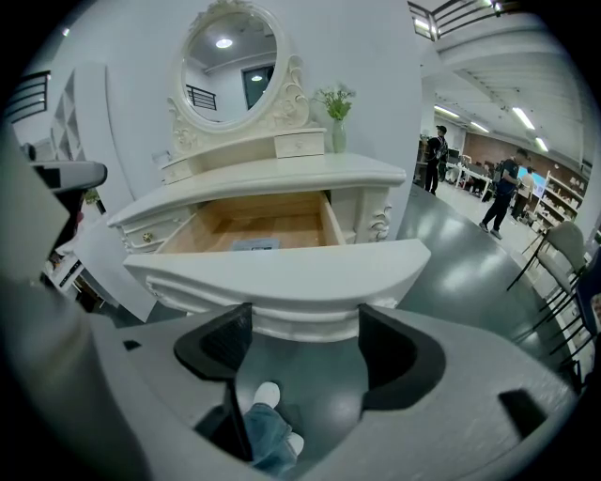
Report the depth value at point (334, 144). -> The camera is 19.5 inches from point (334, 144).
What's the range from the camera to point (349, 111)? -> Maybe 18.4 inches.
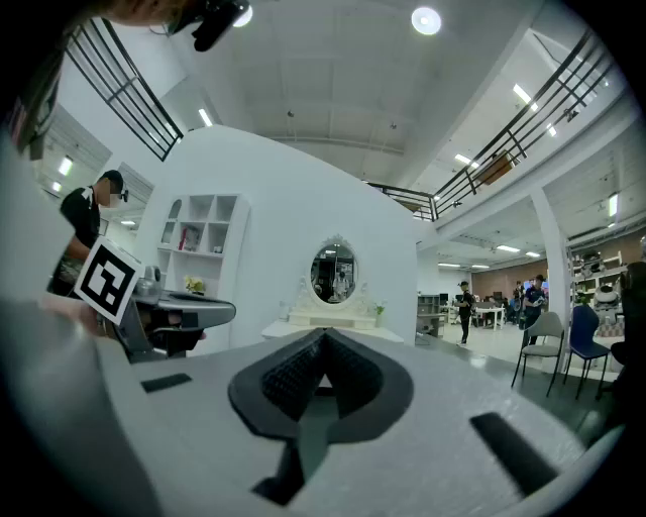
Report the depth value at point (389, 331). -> The camera is 44.2 inches from point (389, 331).
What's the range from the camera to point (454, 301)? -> Maybe 181.0 inches.
